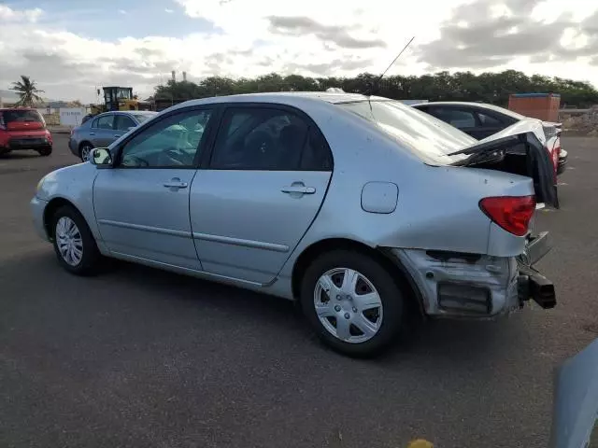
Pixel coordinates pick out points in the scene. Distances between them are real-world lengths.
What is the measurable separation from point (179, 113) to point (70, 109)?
156ft

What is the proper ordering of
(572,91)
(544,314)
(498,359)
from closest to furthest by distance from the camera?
1. (498,359)
2. (544,314)
3. (572,91)

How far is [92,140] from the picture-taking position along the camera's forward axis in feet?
48.7

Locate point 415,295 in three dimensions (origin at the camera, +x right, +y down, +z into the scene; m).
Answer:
(0.69, 0.43, 3.17)

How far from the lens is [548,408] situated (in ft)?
9.18

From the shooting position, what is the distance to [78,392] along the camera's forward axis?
9.91ft

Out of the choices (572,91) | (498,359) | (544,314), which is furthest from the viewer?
(572,91)

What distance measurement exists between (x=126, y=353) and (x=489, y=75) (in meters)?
49.8

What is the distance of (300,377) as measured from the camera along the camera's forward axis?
316cm

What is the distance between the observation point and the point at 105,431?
267 cm

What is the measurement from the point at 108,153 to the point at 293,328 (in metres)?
2.23

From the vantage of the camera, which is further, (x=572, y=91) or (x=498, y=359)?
(x=572, y=91)

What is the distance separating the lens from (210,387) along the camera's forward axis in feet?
10.0

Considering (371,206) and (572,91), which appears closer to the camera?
(371,206)

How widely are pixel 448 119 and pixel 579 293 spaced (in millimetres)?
5726

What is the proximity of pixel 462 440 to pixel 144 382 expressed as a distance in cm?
179

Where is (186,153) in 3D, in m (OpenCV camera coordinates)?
(-0.88, -0.55, 4.14)

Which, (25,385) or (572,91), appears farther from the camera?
(572,91)

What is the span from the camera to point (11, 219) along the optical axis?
7.74 metres

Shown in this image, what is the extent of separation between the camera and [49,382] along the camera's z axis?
3.13m

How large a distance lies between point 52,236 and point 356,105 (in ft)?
10.9

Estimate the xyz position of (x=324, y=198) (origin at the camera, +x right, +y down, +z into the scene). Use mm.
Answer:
(160, -160, 3309)

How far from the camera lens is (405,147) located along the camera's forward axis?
3.23m
